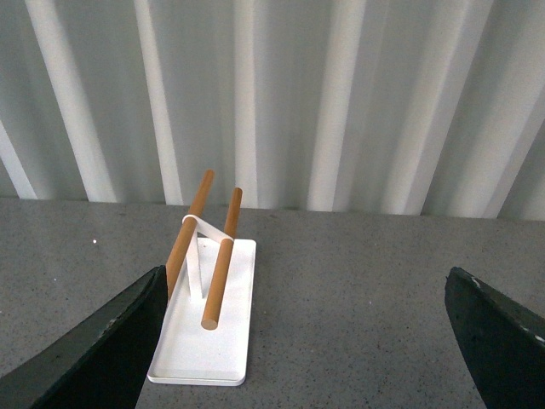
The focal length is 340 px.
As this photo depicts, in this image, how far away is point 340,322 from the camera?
0.447 meters

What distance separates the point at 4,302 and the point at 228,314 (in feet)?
0.995

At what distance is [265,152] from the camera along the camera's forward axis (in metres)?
0.617

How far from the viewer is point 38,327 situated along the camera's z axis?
421 millimetres

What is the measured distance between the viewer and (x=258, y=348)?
1.344 ft

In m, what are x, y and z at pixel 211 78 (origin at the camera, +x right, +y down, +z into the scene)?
(-0.105, -0.227, 0.585)

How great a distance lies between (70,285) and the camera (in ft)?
1.589

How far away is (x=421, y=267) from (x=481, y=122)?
29.2 centimetres

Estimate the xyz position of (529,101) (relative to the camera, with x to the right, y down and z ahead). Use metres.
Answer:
(0.421, -0.177, 0.551)

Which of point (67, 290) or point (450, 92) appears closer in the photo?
point (67, 290)

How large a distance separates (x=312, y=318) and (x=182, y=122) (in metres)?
0.391

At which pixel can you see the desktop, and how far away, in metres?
(357, 280), 0.515 metres

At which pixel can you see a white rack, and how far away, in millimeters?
(194, 271), 437 millimeters

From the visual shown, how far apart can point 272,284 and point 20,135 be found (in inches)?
20.71

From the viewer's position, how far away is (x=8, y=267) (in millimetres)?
509

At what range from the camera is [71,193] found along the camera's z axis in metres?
0.719

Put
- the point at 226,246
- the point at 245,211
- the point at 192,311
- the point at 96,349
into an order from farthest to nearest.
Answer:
1. the point at 245,211
2. the point at 192,311
3. the point at 226,246
4. the point at 96,349

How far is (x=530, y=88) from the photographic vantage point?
542 millimetres

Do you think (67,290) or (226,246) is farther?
(67,290)
